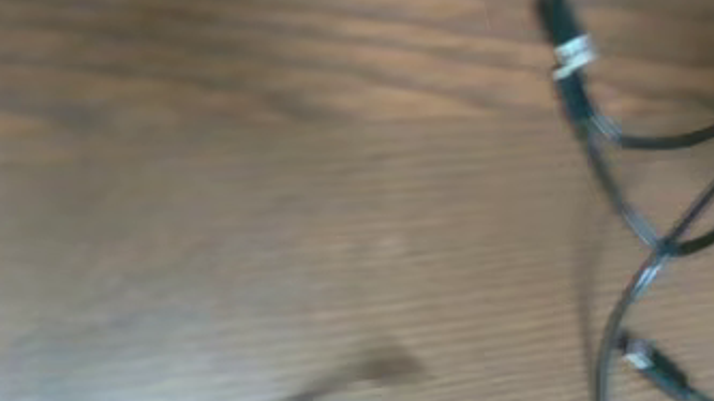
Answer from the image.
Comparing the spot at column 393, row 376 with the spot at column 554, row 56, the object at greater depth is the spot at column 554, row 56.
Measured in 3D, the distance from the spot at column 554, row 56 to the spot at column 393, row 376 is 16.7 cm.
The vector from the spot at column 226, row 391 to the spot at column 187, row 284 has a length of 4.3 cm.
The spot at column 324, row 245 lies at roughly 28.4 cm from the camera.
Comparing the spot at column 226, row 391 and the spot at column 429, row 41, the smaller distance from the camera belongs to the spot at column 226, row 391.
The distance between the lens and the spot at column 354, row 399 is 28.1 cm.
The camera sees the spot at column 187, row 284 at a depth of 26.4 cm.
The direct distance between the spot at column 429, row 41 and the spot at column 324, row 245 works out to 10.3 cm.
